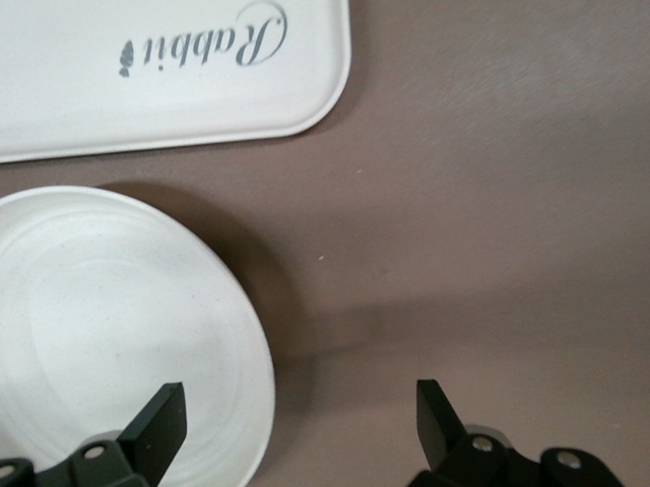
Q: Give me the depth of the plate @ (103,325). I need it in cm. No need to be exact. Tell me briefly.
A: The camera is separated from the plate @ (103,325) by 22 centimetres.
Q: I need to know: is the surface at (81,201) over 30 centimetres from the camera? Write 1 for yes and 0 for no.
A: 0
Q: Let me know the depth of the surface at (396,268). I need it in cm. No need to be exact. Tell me briefly.
A: Looking through the camera, the surface at (396,268) is about 20 centimetres away.
